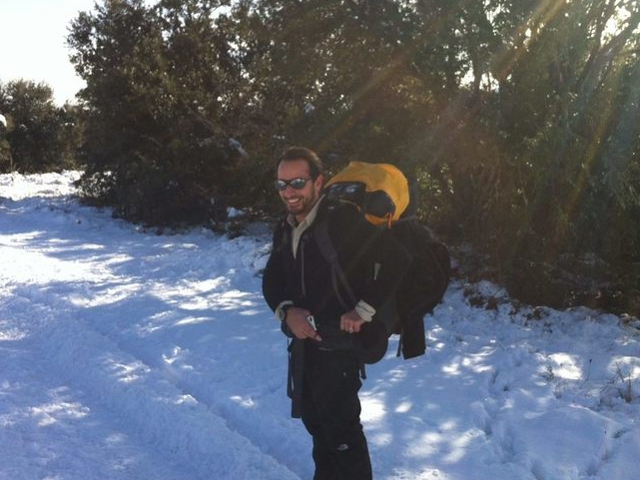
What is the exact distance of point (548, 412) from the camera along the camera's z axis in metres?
4.64

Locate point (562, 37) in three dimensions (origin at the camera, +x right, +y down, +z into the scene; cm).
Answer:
(308, -257, 675)

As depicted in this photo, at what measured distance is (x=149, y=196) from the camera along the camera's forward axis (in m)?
13.8

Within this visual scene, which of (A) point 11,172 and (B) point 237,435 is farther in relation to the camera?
(A) point 11,172

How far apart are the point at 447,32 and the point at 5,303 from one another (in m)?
6.90

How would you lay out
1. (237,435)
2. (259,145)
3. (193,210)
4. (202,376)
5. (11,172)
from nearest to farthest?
(237,435) → (202,376) → (259,145) → (193,210) → (11,172)

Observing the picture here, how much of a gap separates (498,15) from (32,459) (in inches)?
282

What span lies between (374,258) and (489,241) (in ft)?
21.7

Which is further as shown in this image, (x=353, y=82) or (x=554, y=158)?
(x=353, y=82)

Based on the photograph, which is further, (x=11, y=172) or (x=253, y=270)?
(x=11, y=172)

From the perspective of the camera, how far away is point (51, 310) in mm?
6603

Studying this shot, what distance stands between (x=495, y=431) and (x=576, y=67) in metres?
5.26

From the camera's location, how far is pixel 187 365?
5.32 meters

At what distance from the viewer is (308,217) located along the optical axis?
2846 mm

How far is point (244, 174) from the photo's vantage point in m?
13.3

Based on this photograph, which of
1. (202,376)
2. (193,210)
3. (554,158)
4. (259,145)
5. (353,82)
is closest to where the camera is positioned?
(202,376)

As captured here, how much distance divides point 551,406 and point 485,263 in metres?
4.35

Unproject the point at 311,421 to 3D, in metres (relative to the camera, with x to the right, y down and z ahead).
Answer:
(-0.05, 1.05, 3.11)

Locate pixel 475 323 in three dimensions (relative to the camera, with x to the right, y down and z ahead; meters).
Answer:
(2.15, 1.15, 7.39)

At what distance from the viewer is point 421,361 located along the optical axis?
5.95 meters

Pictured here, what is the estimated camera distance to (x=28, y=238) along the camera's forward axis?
1169 cm

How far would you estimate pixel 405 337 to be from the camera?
2930 mm

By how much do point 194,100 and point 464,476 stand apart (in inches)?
478
